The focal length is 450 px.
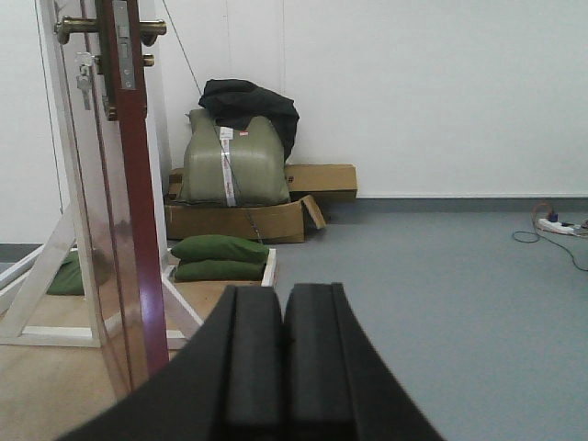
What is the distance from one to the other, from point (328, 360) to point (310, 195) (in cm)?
269.5

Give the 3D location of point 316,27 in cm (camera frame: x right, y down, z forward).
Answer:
(20.2, -107.5, 281.7)

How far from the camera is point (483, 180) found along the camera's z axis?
120.32 inches

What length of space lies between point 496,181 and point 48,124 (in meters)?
2.805

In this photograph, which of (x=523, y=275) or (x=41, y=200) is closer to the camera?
(x=523, y=275)

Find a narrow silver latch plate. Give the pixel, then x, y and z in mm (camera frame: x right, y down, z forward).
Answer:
[122, 50], at (-266, -250, 758)

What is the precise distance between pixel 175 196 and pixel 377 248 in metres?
1.292

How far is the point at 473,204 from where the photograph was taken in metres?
3.104

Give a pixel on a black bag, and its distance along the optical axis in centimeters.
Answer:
[250, 96], 272.6 centimeters

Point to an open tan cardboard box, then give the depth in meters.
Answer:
[234,223], 2.627 meters

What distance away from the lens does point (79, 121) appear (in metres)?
1.161

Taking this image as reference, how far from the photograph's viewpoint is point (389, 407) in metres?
0.079

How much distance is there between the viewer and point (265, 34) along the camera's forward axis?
2.862 metres

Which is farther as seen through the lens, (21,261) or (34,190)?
(34,190)

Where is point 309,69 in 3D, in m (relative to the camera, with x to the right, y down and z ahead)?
(0.161, -0.840, 2.900)

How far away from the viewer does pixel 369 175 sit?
3101 millimetres

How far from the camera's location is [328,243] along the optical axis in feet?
8.778

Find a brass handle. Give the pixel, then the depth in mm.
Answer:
(74, 29), 735 mm

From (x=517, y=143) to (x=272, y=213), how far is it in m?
1.675

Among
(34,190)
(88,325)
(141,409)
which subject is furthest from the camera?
(34,190)

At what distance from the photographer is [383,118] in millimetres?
2966
